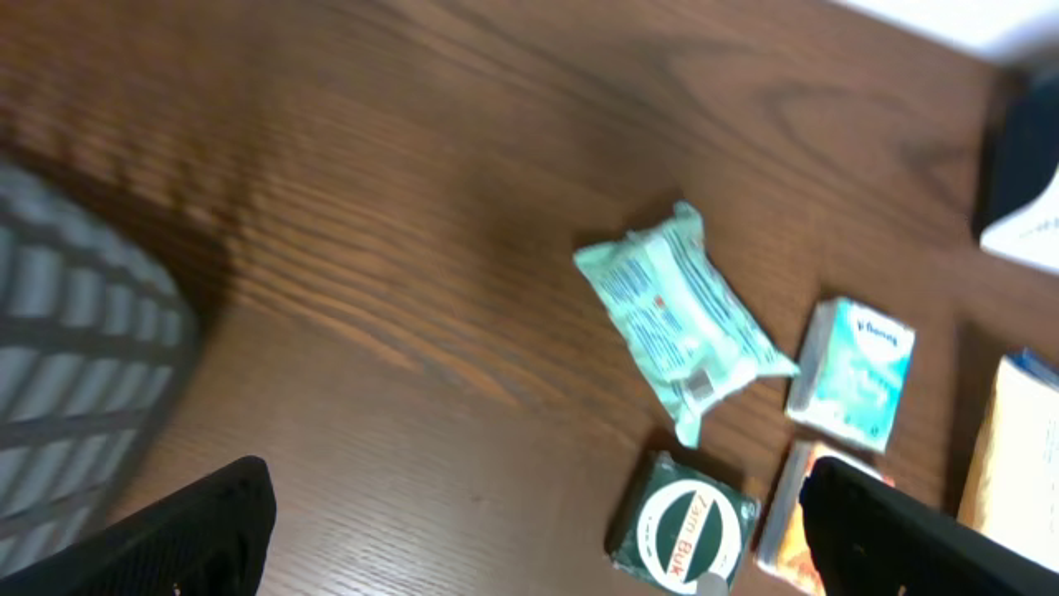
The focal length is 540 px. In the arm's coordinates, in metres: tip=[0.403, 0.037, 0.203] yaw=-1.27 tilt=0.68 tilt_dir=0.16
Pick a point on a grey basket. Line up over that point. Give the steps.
Grey basket: pixel (96, 322)
Going straight down, the gripper lands at: (486, 441)
Error right in the image ≈ -0.147 m
Error up in the image ≈ 0.045 m
Image right, in the arm's axes = (cos(yaw), sin(yaw)) = (cos(-1.27), sin(-1.27)) = (0.296, -0.955)
Image up, in the arm's axes = (-sin(yaw), cos(yaw)) = (0.955, 0.296)
Move = error right × image right + error up × image up = -0.147 × (0.296, -0.955) + 0.045 × (0.955, 0.296) = (-0.001, 0.154) m
New position = tip + move = (0.403, 0.037) + (-0.001, 0.154) = (0.402, 0.191) m
Distance to move = √((-0.001)² + 0.154²) = 0.154 m
Lined up before moving (within 0.02 m)? 0.154 ≥ 0.02, so no
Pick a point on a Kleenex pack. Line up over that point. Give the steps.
Kleenex pack: pixel (854, 363)
Going straight down, the gripper lands at: (486, 441)
Error right in the image ≈ 0.205 m
Error up in the image ≈ 0.044 m
Image right, in the arm's axes = (cos(yaw), sin(yaw)) = (cos(-1.27), sin(-1.27)) = (0.296, -0.955)
Image up, in the arm's axes = (-sin(yaw), cos(yaw)) = (0.955, 0.296)
Move = error right × image right + error up × image up = 0.205 × (0.296, -0.955) + 0.044 × (0.955, 0.296) = (0.103, -0.183) m
New position = tip + move = (0.403, 0.037) + (0.103, -0.183) = (0.506, -0.146) m
Distance to move = √(0.103² + (-0.183)²) = 0.210 m
Lined up before moving (within 0.02 m)? 0.210 ≥ 0.02, so no
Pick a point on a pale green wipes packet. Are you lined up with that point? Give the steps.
Pale green wipes packet: pixel (704, 350)
Going straight down, the gripper lands at: (486, 441)
Error right in the image ≈ 0.114 m
Error up in the image ≈ 0.050 m
Image right, in the arm's axes = (cos(yaw), sin(yaw)) = (cos(-1.27), sin(-1.27)) = (0.296, -0.955)
Image up, in the arm's axes = (-sin(yaw), cos(yaw)) = (0.955, 0.296)
Move = error right × image right + error up × image up = 0.114 × (0.296, -0.955) + 0.050 × (0.955, 0.296) = (0.081, -0.094) m
New position = tip + move = (0.403, 0.037) + (0.081, -0.094) = (0.484, -0.057) m
Distance to move = √(0.081² + (-0.094)²) = 0.124 m
Lined up (within 0.02 m)? 0.124 ≥ 0.02, so no
